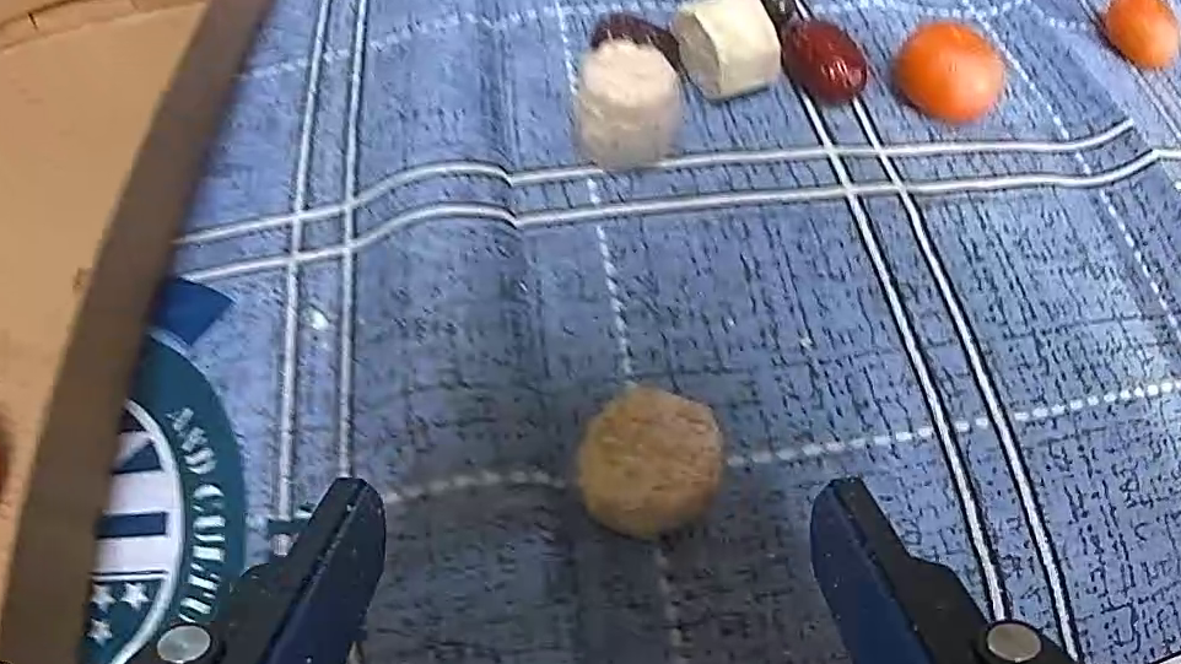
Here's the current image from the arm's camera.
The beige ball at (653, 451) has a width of 28 mm.
